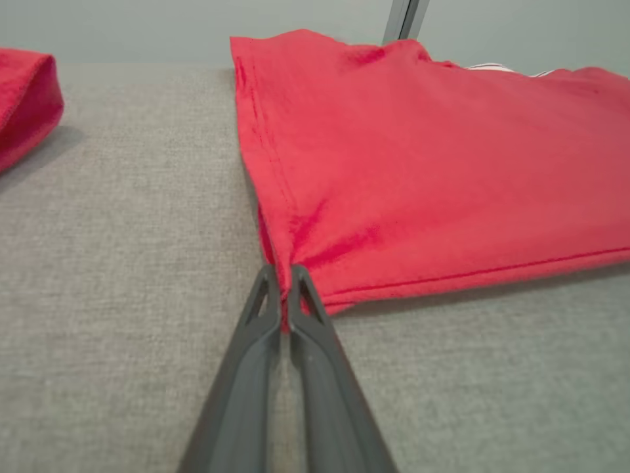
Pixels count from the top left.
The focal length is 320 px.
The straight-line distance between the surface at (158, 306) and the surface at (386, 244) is 3.5 in.
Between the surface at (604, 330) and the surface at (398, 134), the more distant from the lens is the surface at (398, 134).
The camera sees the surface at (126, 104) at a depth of 8.0 in.
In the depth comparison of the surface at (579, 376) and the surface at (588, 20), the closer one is the surface at (579, 376).
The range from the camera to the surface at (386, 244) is 5.1 in.
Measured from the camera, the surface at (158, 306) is 4.2 in away.
